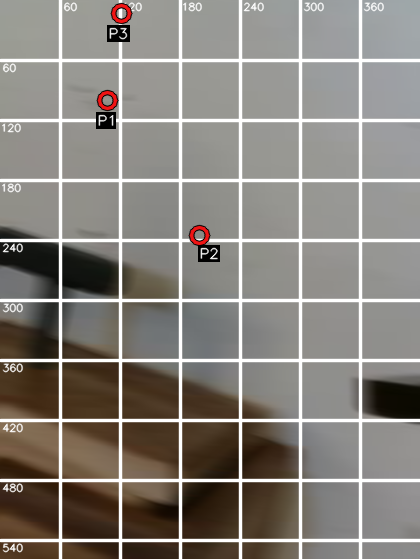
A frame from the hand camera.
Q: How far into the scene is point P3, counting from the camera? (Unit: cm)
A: 47.0 cm
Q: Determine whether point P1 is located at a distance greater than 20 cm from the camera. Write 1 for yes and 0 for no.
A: 1
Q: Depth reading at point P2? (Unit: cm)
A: 46.9 cm
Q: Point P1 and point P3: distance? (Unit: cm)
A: 4.1 cm
